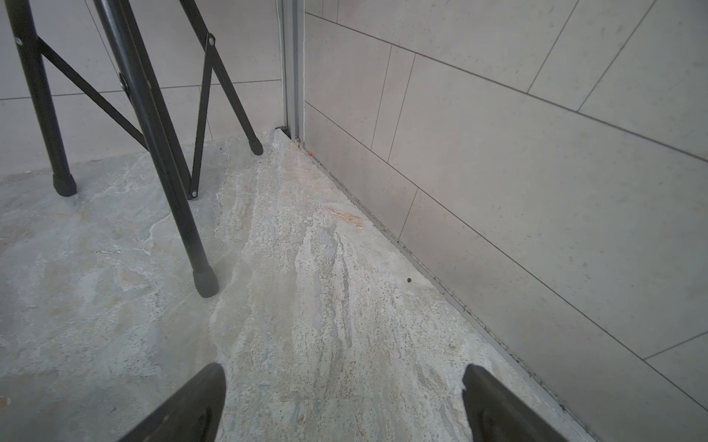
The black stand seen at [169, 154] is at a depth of 18.3cm.
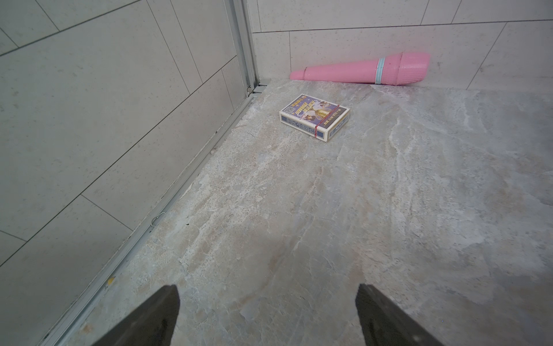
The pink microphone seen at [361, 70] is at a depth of 33.0cm.
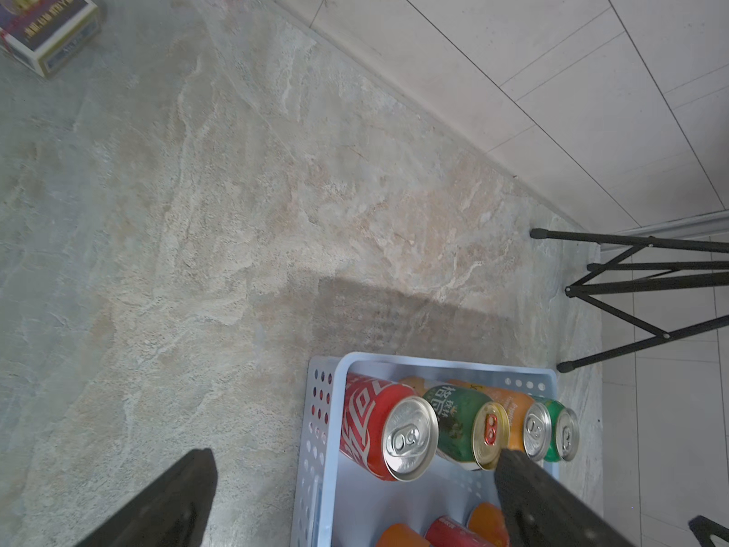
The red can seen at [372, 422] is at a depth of 20.5cm.
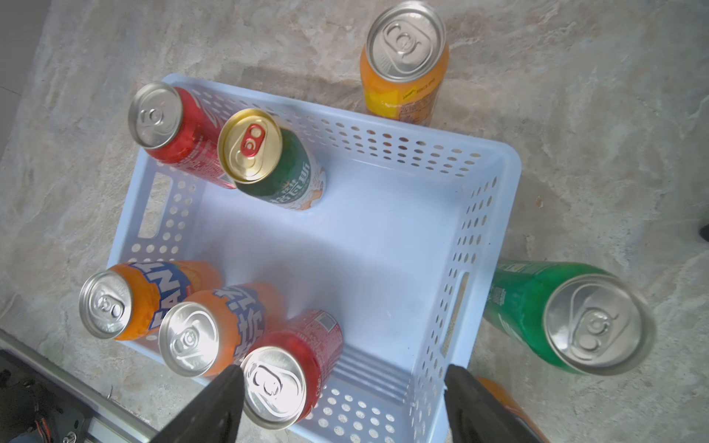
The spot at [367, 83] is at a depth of 19.2cm.
